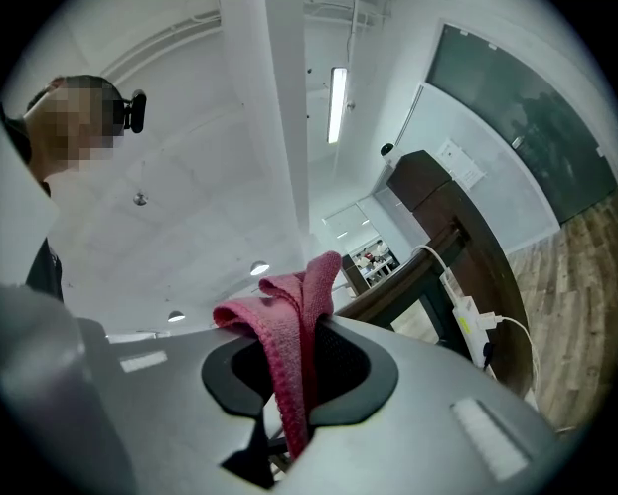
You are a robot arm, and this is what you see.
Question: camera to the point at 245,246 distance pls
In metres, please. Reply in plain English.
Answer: About 4.14m.

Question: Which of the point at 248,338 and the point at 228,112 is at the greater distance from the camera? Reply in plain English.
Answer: My answer is the point at 228,112.

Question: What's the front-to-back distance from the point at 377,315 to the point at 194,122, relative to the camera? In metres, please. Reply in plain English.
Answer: Around 1.00m deeper.

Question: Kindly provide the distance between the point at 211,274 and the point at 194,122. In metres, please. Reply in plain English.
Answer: Close to 4.18m.

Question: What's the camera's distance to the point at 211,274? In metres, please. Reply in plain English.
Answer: The point at 211,274 sits about 4.21m away.

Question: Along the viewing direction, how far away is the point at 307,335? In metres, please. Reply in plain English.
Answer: About 0.09m.

